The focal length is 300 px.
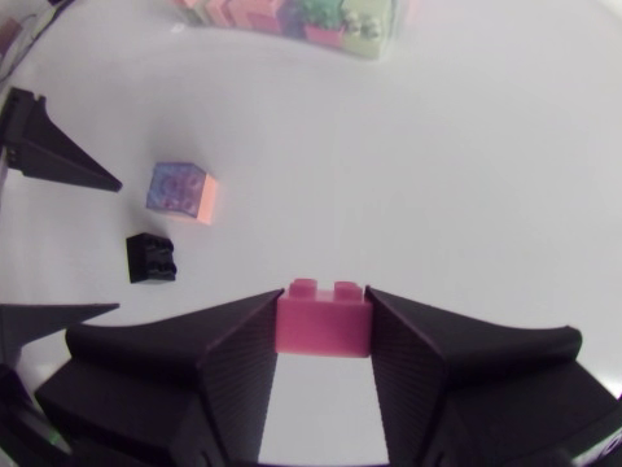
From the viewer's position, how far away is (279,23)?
20.2 cm

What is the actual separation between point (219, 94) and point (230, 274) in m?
0.15

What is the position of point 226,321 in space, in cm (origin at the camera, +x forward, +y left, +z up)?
(6.2, 1.9, -2.0)

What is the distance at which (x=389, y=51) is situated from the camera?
0.20m

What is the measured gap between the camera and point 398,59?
0.666 feet

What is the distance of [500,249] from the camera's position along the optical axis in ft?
0.55

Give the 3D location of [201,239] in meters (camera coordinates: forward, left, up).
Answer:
(0.200, 0.078, -0.005)

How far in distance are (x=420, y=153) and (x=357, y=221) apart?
0.07 meters

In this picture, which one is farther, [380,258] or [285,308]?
[380,258]

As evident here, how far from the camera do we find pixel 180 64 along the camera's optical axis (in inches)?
9.36

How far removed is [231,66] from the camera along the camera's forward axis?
22.6cm

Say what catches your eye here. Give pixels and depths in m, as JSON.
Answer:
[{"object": "pink-red duplo brick", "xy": [323, 319], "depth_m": 0.091}]

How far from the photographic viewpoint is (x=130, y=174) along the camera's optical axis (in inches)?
8.72

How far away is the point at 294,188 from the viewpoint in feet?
0.64

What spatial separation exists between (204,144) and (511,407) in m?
0.23

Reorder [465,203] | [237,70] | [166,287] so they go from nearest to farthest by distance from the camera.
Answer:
[465,203] < [166,287] < [237,70]

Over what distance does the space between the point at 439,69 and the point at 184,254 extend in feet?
0.81

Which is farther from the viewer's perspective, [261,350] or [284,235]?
[284,235]
